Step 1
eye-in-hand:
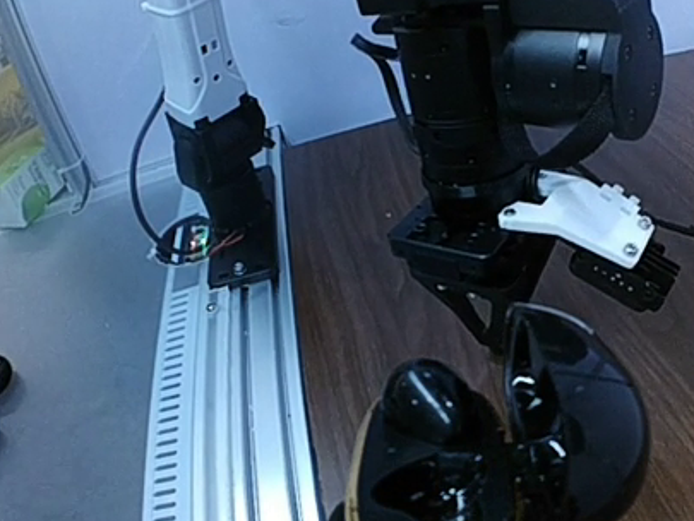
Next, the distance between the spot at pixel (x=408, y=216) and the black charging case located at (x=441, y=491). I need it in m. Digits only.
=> 0.254
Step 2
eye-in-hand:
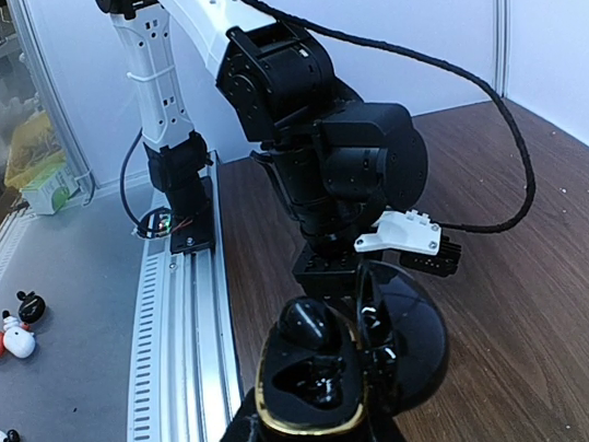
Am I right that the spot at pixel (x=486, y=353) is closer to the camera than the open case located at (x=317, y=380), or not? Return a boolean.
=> False
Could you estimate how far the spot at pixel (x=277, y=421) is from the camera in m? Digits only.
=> 0.062
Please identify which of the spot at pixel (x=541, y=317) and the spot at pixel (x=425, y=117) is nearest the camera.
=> spot at pixel (x=541, y=317)
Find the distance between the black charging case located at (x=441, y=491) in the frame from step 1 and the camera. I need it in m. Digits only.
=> 0.073
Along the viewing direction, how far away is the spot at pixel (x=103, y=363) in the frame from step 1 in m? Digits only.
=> 0.498
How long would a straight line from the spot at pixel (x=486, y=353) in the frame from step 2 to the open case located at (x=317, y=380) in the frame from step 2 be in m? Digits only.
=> 0.327
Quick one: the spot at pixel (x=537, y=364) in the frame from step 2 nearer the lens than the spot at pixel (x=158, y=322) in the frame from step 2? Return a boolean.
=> True
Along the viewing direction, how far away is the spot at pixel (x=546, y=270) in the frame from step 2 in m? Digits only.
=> 0.377
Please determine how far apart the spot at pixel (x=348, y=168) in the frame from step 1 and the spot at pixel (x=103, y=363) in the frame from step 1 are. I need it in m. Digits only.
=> 0.338
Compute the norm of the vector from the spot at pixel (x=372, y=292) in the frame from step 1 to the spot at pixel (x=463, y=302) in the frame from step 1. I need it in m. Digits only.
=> 0.159
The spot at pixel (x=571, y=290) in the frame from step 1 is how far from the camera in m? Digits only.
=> 0.434
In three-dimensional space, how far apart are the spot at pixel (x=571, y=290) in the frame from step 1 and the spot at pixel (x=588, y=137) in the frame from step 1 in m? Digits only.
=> 0.244
